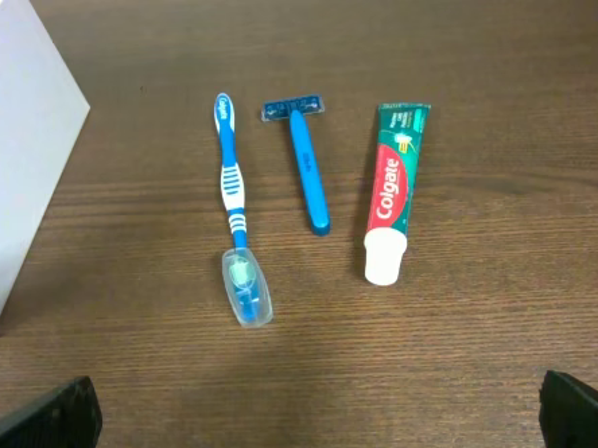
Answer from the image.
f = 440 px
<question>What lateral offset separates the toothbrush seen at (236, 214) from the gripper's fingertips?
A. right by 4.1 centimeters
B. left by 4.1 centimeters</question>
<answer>B</answer>
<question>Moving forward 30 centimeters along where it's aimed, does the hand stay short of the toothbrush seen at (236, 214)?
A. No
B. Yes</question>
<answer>A</answer>
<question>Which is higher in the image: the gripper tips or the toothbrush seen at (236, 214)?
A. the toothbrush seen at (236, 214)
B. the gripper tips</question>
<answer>A</answer>
